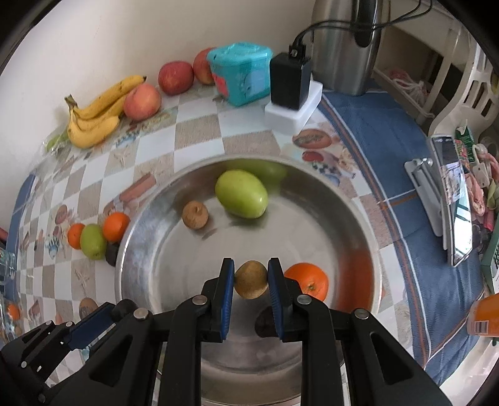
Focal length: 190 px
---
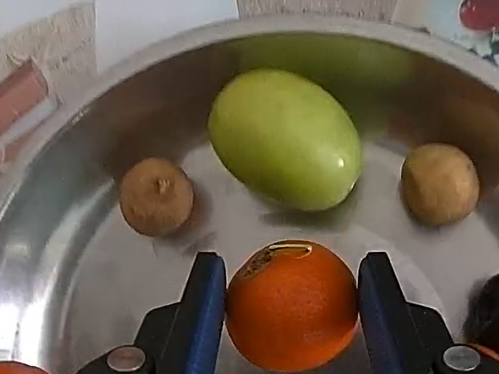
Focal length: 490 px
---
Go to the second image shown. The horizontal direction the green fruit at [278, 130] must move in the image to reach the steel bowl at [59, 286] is left.
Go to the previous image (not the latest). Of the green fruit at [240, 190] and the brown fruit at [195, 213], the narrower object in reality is the brown fruit.
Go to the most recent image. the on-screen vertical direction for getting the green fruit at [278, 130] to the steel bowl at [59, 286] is down
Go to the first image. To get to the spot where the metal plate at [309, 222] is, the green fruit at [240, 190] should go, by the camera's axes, 0.065 m to the right, 0.027 m down and 0.016 m forward.
